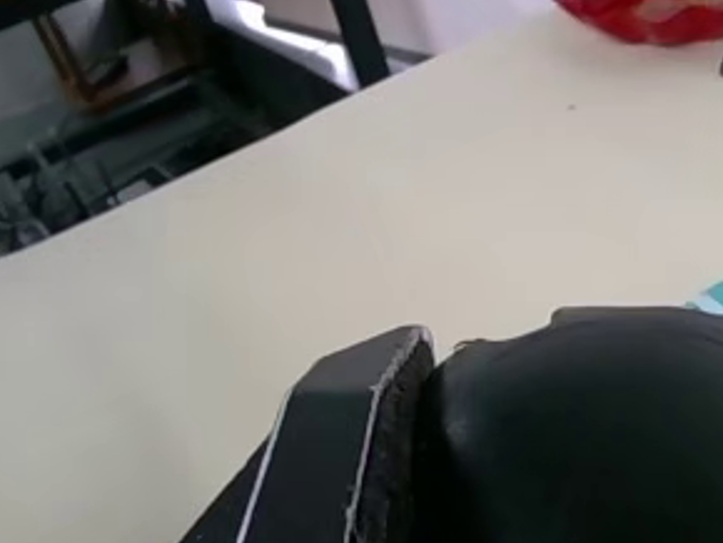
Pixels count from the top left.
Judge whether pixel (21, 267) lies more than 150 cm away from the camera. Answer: no
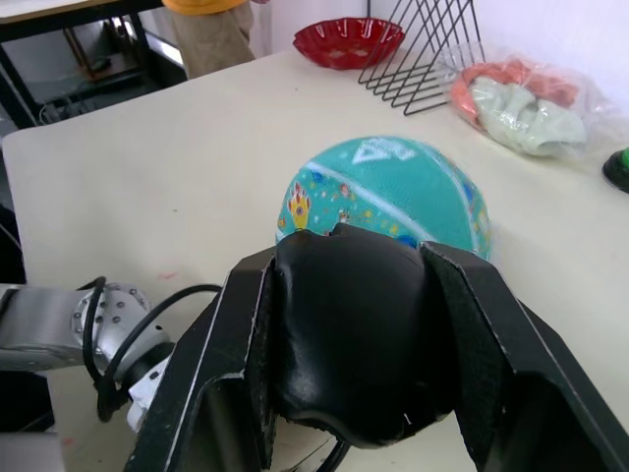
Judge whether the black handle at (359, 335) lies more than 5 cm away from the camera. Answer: yes
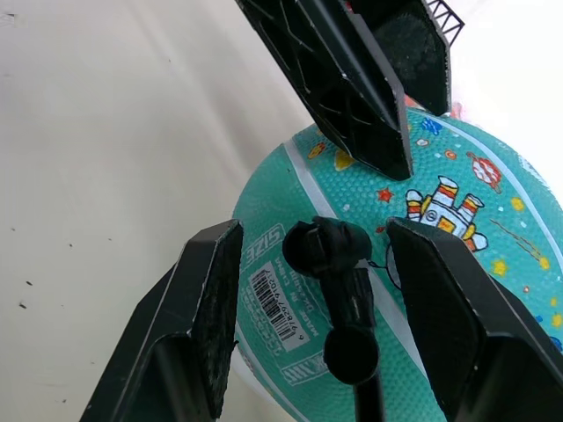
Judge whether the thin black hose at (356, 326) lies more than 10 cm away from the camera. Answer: no
